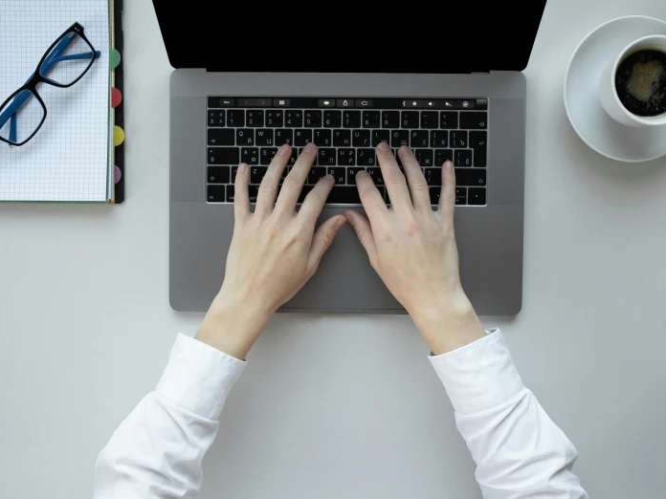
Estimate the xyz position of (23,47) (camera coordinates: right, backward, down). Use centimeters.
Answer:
(-46, -75, -30)

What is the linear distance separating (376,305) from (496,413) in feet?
0.69

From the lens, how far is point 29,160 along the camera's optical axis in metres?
0.76

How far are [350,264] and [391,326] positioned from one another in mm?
120

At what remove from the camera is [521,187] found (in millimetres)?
730

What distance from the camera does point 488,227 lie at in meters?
0.73

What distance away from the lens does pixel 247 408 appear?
77cm

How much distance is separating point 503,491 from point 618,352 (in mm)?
295

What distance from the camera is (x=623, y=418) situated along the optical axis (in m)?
0.78

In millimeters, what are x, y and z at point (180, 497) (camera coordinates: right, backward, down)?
(-199, -662, 324)

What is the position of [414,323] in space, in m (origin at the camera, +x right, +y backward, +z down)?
(0.12, -0.72, 0.10)

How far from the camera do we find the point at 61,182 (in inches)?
29.8

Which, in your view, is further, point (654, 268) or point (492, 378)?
point (654, 268)

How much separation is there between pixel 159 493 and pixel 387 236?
1.43ft

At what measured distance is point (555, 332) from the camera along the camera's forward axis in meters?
0.77

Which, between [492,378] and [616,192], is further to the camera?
[616,192]

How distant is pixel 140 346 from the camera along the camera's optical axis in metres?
0.77

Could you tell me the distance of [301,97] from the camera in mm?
723

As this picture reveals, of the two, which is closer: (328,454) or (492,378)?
(492,378)

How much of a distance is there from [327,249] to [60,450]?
519mm

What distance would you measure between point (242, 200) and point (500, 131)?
14.9 inches
